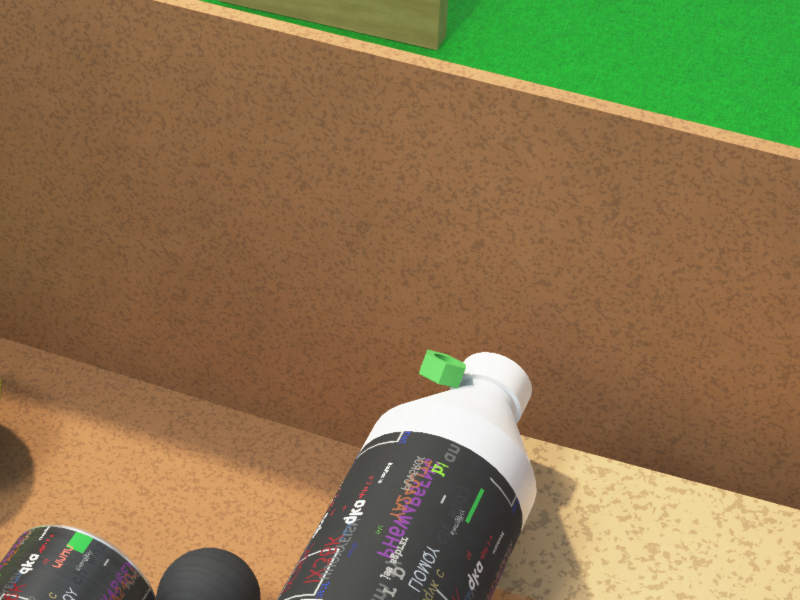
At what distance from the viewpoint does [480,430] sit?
0.66 metres

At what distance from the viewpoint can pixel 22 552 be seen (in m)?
0.70

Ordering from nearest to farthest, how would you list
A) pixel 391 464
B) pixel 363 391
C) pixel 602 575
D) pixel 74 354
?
pixel 391 464, pixel 602 575, pixel 363 391, pixel 74 354

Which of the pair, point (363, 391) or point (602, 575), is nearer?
point (602, 575)

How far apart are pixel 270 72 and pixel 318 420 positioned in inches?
7.41

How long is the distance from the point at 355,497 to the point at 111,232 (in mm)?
233

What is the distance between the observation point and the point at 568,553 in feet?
2.29

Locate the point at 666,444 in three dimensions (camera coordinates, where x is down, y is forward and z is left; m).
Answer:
(0.061, 0.766, -0.113)

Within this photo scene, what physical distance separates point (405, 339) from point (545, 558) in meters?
0.13

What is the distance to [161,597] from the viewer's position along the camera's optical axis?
0.73 meters

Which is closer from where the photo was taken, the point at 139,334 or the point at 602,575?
the point at 602,575

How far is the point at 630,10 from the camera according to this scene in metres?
2.60

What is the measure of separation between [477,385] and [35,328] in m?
0.27

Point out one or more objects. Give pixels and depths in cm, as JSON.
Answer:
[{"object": "bottle", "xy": [429, 498], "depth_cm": 63.0}]

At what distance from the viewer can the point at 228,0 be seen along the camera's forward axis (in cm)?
256.3

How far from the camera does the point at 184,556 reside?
0.74 metres

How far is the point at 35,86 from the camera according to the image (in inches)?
30.50

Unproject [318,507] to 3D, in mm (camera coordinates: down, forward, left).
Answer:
(93, 811, 37)
